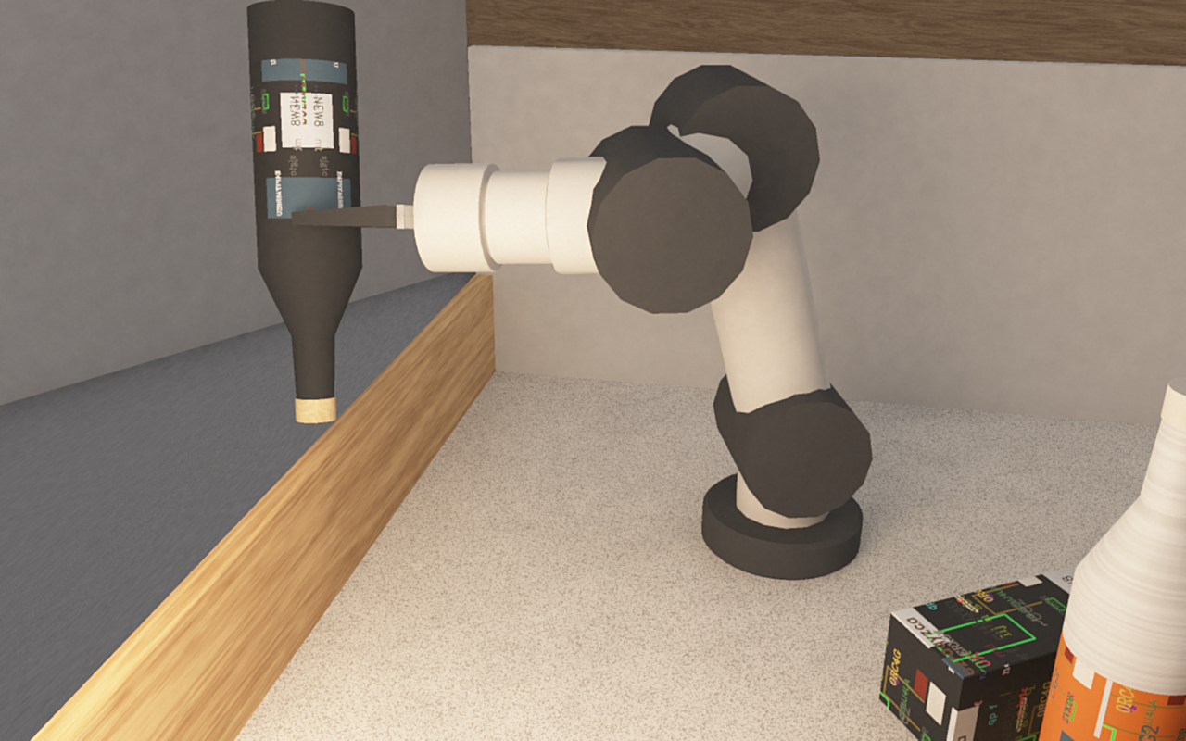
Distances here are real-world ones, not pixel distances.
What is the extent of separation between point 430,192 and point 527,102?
1.515 ft

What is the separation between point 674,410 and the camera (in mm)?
1206

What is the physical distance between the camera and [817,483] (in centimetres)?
87.5

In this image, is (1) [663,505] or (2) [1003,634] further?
(1) [663,505]

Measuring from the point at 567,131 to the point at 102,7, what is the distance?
8.806 ft

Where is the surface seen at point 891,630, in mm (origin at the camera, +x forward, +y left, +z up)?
(735, -203, -177)

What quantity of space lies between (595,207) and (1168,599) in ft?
1.30

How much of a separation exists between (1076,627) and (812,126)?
0.38m

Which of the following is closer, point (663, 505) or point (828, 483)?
point (828, 483)

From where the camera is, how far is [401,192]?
431.3 cm

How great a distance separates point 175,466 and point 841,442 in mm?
2536

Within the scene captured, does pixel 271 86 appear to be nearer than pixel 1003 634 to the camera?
No

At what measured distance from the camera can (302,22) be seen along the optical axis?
753 millimetres

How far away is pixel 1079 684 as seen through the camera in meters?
0.57

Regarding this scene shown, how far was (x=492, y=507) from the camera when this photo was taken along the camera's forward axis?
100.7 centimetres

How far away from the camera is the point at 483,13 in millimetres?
4251

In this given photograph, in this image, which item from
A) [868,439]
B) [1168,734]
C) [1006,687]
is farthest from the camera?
[868,439]

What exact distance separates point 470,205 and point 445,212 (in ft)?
0.06

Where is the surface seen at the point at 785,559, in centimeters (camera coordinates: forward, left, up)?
(88.8, -15.8, -15.6)

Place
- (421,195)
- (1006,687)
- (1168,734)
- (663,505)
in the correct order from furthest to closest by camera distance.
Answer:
(663,505) → (421,195) → (1006,687) → (1168,734)

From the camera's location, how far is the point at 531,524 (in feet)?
3.21

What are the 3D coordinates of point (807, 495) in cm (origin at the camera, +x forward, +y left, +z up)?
(87.8, -17.4, -10.1)

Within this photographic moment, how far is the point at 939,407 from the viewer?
1.22m
